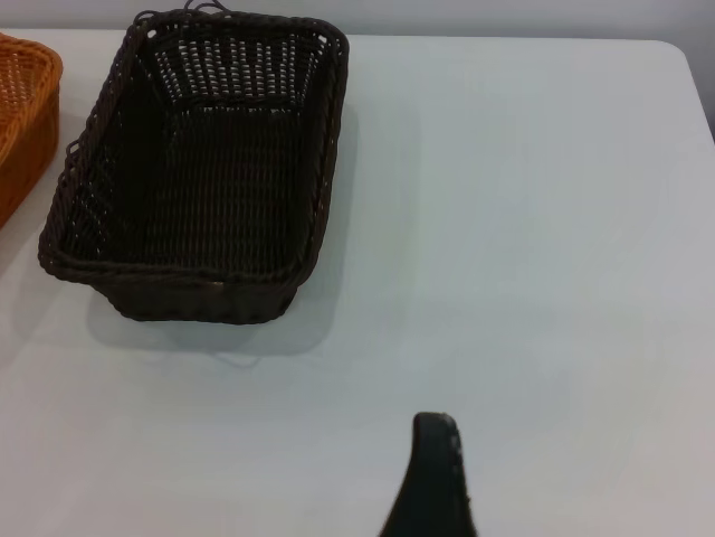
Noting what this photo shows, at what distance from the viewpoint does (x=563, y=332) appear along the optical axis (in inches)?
20.94

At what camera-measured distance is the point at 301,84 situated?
647mm

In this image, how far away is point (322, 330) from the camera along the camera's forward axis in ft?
1.760

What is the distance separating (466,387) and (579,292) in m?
0.128

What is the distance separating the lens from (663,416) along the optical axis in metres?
0.494

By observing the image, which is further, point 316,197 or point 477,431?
point 316,197

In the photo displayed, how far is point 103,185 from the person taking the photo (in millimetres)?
542

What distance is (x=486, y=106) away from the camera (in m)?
0.670

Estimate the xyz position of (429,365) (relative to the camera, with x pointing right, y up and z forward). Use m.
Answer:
(0.060, -0.069, 0.519)

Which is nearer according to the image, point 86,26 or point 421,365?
point 421,365

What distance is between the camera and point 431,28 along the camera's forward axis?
2.484 feet

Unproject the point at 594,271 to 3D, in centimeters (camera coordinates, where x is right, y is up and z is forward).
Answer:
(20.0, 0.2, 56.3)

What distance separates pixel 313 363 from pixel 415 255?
13.0cm

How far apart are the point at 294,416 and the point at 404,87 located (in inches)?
14.19

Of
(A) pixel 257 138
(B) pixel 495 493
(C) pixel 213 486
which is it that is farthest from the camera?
(A) pixel 257 138

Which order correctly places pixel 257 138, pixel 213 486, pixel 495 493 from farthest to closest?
1. pixel 257 138
2. pixel 213 486
3. pixel 495 493

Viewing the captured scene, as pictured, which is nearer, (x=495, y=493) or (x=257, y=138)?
(x=495, y=493)

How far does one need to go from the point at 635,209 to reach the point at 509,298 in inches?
5.85

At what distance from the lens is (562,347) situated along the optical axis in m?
0.525

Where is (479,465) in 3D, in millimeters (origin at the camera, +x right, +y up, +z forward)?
(19, -29, 103)

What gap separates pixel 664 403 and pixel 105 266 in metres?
0.409

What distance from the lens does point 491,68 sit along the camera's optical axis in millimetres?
700

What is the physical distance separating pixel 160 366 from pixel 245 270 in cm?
10.3
